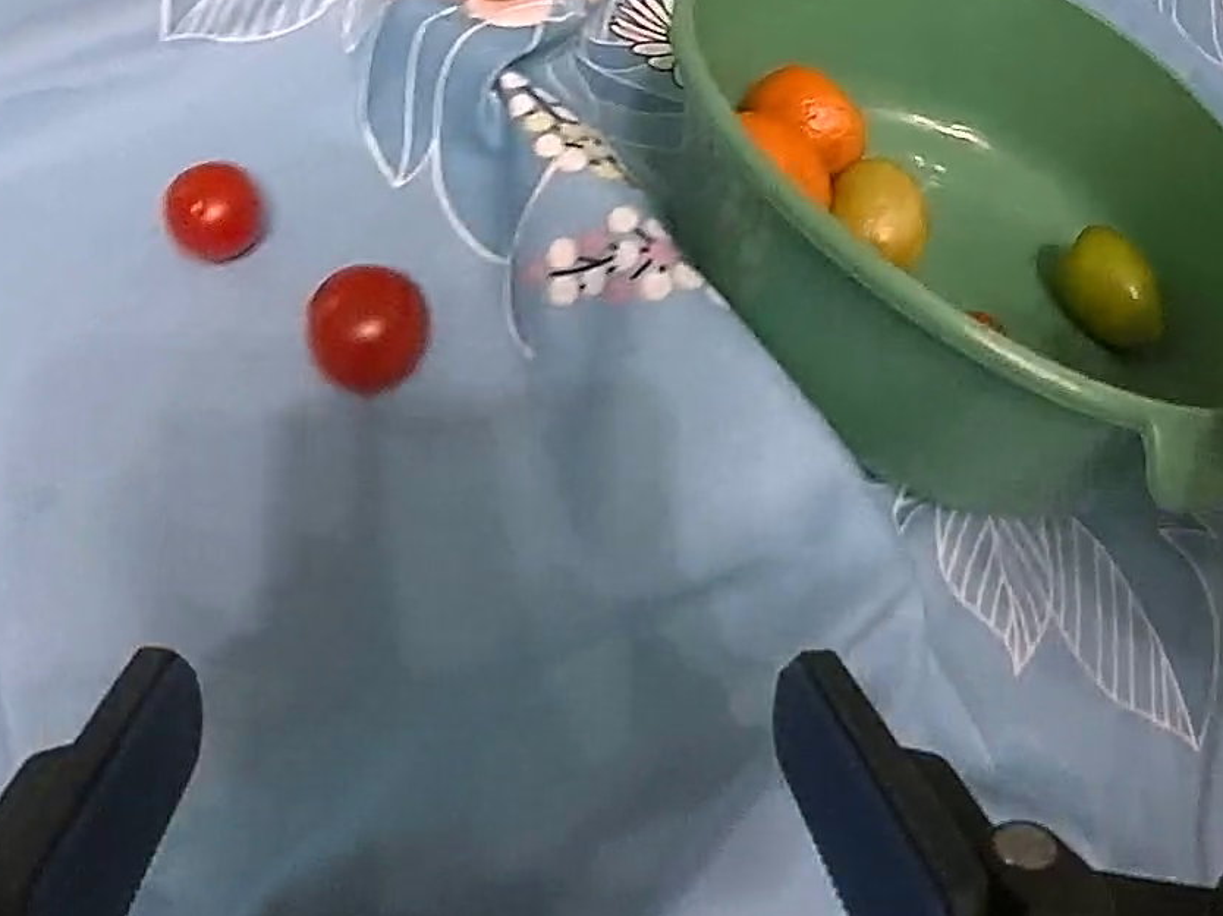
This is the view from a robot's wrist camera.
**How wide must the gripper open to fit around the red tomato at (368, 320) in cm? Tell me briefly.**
About 2.9 cm across.

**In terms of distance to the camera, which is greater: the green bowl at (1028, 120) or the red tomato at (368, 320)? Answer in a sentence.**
The green bowl is the more distant one.

